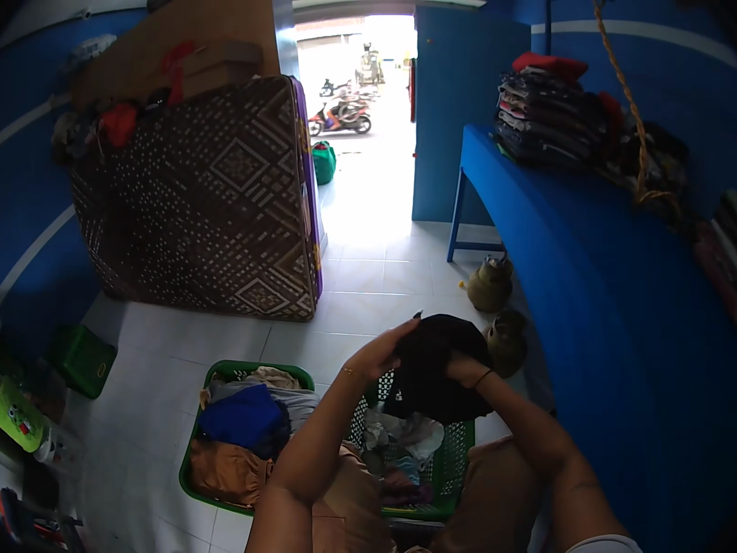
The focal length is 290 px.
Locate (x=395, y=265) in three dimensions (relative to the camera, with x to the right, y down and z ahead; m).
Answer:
(0.168, -0.070, 1.777)

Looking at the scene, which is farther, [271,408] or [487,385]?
[271,408]

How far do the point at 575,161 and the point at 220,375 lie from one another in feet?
5.031

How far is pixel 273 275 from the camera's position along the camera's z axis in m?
1.289

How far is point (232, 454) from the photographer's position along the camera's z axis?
654mm

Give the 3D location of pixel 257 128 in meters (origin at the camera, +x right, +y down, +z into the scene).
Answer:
(-0.437, -0.586, 0.954)

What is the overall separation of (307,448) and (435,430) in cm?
86.7

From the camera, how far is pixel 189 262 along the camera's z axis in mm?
1322

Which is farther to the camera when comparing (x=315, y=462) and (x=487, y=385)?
(x=487, y=385)

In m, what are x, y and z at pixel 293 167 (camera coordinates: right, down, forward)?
(-0.295, -0.435, 1.046)

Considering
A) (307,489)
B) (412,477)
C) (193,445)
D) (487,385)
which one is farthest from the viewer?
(412,477)

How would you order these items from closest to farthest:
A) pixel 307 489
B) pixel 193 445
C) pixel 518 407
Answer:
pixel 307 489 < pixel 518 407 < pixel 193 445

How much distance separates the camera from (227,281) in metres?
1.335

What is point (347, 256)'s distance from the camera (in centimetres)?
186.4

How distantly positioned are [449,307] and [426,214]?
0.785 metres

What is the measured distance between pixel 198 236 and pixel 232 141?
52.4 cm

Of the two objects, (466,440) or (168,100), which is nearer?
(466,440)

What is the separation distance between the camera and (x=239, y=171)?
3.479 feet

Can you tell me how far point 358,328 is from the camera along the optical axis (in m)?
1.438

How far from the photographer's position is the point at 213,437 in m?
0.712

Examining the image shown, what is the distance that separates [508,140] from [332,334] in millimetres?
1178

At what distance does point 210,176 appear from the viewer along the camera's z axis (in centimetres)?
108.3

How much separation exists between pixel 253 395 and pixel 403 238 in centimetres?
150.8
